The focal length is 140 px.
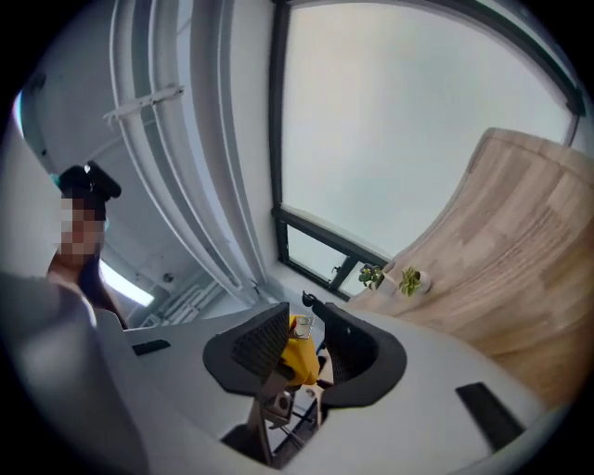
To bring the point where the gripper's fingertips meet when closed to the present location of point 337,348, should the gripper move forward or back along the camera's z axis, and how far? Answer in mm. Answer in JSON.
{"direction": "back", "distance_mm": 27}

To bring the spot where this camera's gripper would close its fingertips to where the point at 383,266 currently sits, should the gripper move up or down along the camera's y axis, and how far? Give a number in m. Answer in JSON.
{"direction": "down", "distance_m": 0.187}

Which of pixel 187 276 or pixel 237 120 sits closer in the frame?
pixel 237 120

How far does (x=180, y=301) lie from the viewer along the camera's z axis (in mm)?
2084

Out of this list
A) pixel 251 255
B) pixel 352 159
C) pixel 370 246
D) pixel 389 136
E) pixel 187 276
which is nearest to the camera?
pixel 389 136

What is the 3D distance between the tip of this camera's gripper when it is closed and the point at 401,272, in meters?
0.557

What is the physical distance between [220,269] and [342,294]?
1546mm

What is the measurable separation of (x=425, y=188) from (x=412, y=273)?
2.034 ft

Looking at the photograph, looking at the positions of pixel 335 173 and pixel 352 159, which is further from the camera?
pixel 335 173

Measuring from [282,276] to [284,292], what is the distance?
43.0 cm

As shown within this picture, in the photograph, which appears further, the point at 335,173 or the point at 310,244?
the point at 310,244

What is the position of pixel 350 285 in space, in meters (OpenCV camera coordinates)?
(0.554, 0.584, 1.591)

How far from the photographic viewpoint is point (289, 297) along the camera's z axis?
221.4cm

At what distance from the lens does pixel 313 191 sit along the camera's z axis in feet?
3.559

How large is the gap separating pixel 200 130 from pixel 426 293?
1315mm

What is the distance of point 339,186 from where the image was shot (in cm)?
93.4

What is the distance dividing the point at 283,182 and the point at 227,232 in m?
0.735

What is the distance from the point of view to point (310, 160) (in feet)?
3.010

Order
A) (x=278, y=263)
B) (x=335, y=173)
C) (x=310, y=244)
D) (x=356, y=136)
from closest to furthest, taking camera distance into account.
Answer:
(x=356, y=136) → (x=335, y=173) → (x=310, y=244) → (x=278, y=263)

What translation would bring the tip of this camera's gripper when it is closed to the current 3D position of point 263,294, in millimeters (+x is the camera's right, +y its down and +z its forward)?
(-747, 1013, 2313)

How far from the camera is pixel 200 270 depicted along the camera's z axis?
256.1 cm

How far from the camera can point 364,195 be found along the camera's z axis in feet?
2.853

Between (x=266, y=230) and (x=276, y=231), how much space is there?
19.8 centimetres

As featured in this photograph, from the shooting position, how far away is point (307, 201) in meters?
1.185

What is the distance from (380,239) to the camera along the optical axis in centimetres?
102.4

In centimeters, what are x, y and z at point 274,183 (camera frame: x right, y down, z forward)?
(-26.2, -47.0, 117.4)

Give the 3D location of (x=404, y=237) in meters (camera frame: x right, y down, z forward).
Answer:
(0.716, 0.002, 0.883)
